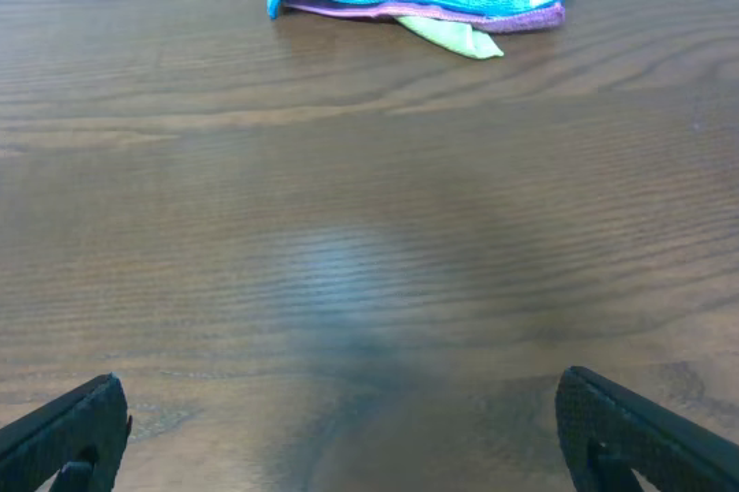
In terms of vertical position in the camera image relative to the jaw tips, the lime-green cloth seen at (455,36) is further up.
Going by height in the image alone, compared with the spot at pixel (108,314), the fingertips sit lower.
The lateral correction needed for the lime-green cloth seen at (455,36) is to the right.
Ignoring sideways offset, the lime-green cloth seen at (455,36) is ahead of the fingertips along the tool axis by 28.1cm.
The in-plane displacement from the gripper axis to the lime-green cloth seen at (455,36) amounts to 8.7cm to the right and 7.6cm up.
